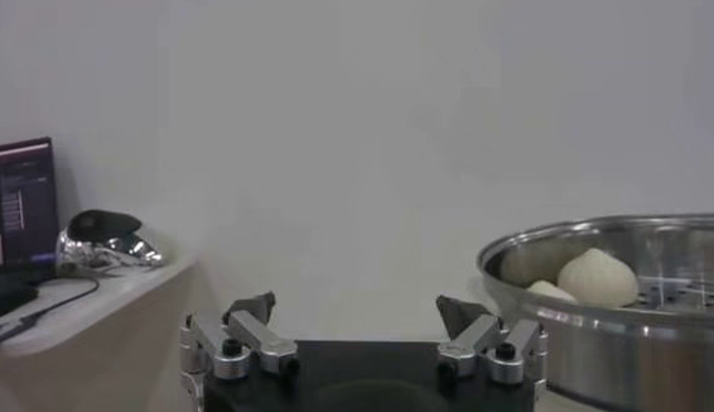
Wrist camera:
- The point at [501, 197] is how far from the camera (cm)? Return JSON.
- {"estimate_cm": 68.7}
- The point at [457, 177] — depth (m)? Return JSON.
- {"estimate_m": 0.691}
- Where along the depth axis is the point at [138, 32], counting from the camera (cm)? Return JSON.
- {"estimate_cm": 72.1}
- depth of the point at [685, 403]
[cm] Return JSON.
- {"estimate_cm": 26.1}
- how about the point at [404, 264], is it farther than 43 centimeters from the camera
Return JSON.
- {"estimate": true}
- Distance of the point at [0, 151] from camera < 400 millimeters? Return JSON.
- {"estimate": false}
